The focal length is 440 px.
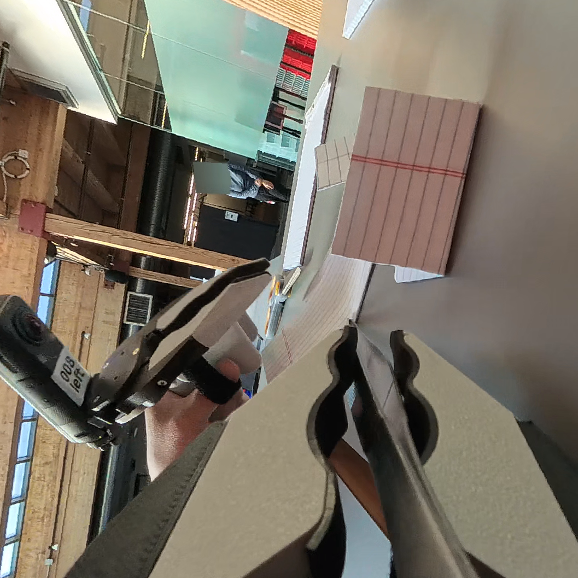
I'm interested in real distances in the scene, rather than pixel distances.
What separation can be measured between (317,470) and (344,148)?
0.237 m

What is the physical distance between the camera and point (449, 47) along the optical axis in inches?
8.41

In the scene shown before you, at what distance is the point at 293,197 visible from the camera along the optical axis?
24.47 inches

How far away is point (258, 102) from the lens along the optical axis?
457.5 cm

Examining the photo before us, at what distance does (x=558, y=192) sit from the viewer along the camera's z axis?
0.113 metres

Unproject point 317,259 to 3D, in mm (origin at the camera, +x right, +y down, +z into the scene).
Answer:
(32, -22, 410)

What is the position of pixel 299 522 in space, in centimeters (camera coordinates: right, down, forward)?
(0.2, 3.9, 6.8)

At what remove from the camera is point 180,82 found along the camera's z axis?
460.0 cm

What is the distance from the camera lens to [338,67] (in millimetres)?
495

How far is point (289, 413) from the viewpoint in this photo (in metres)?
0.095

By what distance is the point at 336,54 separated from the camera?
21.01 inches

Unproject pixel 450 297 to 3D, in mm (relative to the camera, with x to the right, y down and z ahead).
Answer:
(61, 4, 157)

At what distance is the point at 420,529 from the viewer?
0.202ft
